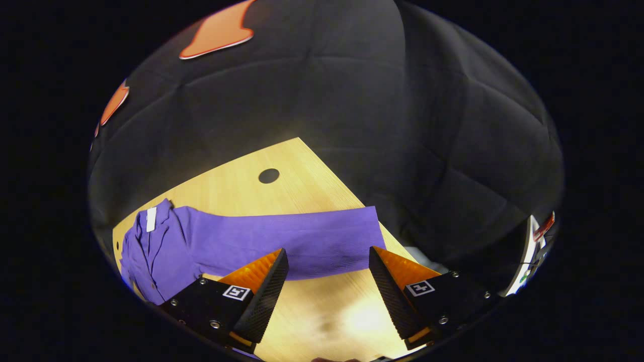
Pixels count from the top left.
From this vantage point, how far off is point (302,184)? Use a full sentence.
Along the camera's viewing axis, point (302,184) is 34.7 cm out.

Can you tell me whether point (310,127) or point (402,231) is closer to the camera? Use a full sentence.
Comparing point (310,127) with point (402,231), the nearer to the camera is point (310,127).

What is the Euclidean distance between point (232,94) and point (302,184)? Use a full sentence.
Point (302,184) lies at a distance from point (232,94) of about 31.0 cm.

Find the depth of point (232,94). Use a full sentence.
The distance between the camera and point (232,94) comes out to 28.5 cm.

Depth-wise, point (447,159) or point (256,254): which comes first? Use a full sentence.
Comparing point (447,159) with point (256,254), the nearer to the camera is point (256,254).

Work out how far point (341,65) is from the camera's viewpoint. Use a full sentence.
The estimated depth of point (341,65) from the camera is 34.0 cm.

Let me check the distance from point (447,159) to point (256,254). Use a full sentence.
Taking depth into account, point (447,159) and point (256,254) are 61.5 cm apart.

